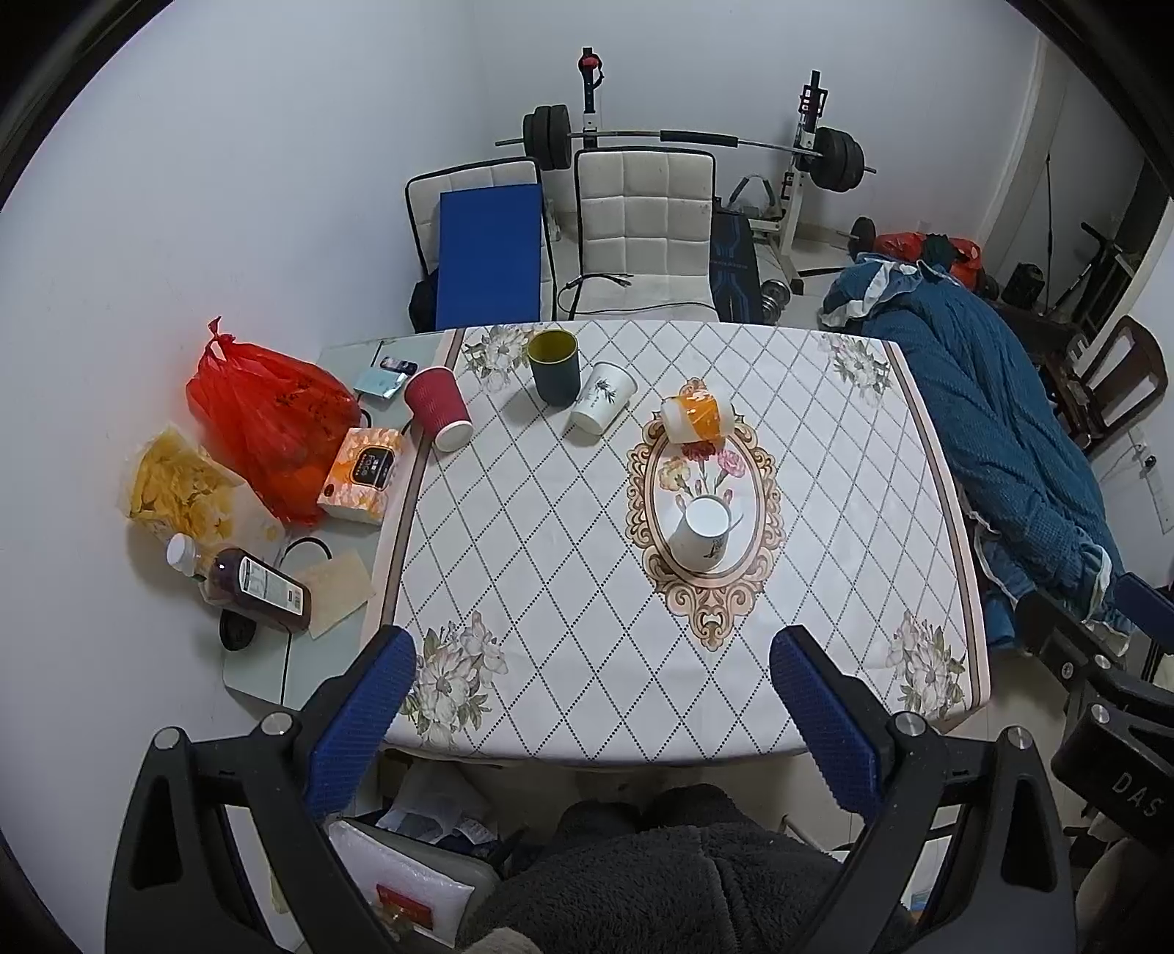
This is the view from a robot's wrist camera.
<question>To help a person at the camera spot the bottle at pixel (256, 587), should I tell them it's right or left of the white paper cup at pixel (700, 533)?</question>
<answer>Left</answer>
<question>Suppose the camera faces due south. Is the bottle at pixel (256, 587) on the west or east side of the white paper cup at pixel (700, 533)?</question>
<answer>East</answer>
